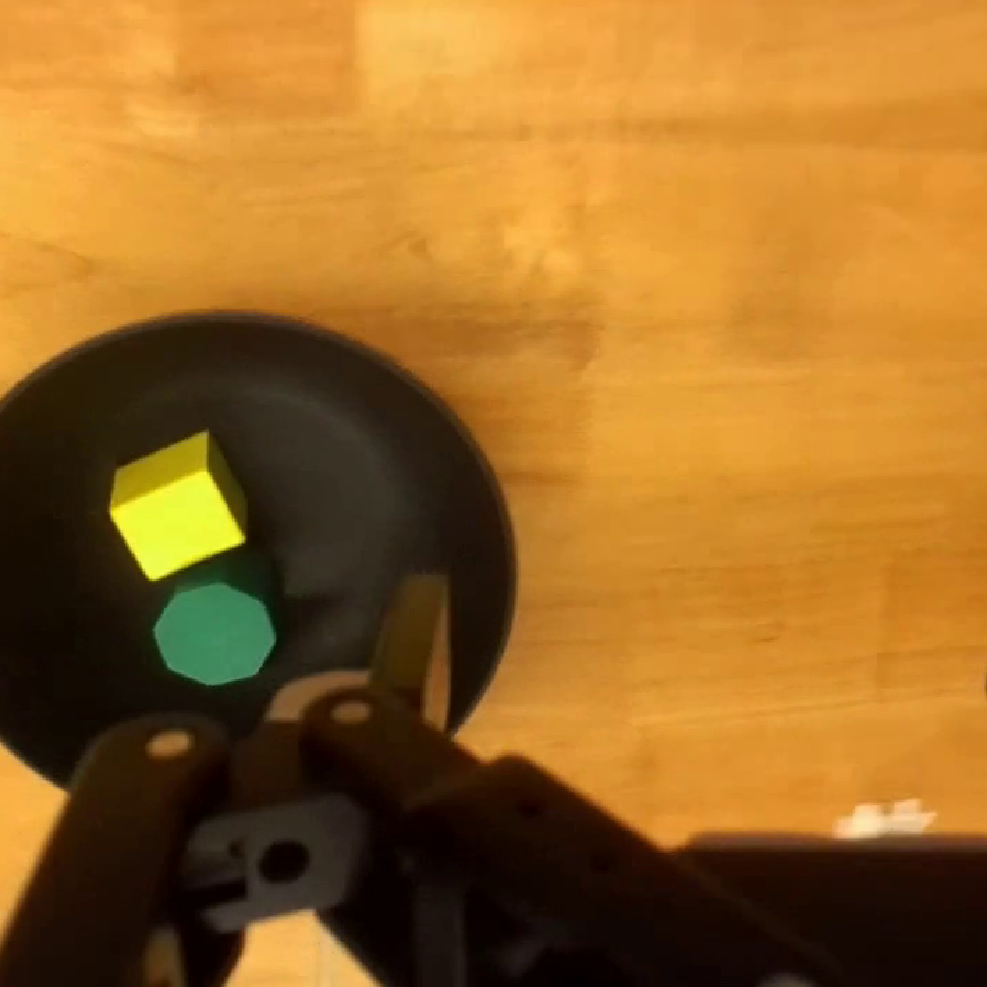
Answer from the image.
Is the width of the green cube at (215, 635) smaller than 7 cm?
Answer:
yes
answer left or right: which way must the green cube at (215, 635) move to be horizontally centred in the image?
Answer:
right
